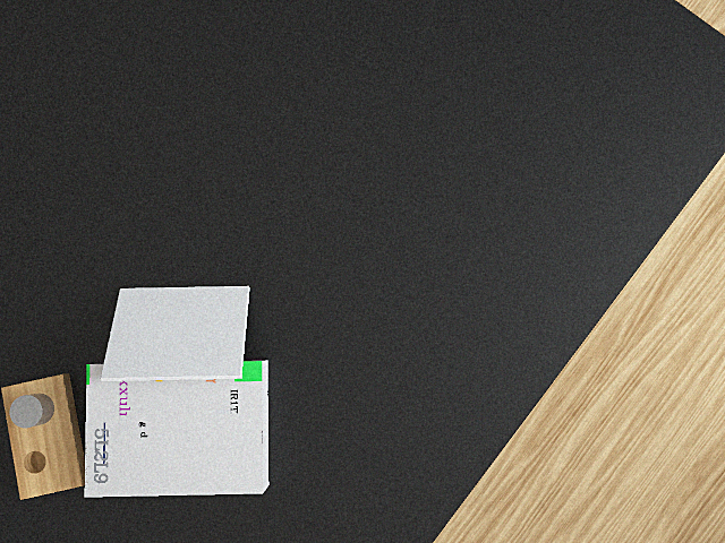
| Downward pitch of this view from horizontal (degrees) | 84° |
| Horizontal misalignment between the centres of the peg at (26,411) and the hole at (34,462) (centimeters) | 4.0 cm |
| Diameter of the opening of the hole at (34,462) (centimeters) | 1.7 cm |
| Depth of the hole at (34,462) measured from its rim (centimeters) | 1.2 cm |
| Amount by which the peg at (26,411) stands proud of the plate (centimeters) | 2.2 cm |
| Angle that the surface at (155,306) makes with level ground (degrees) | 32° |
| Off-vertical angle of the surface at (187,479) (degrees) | 90° |
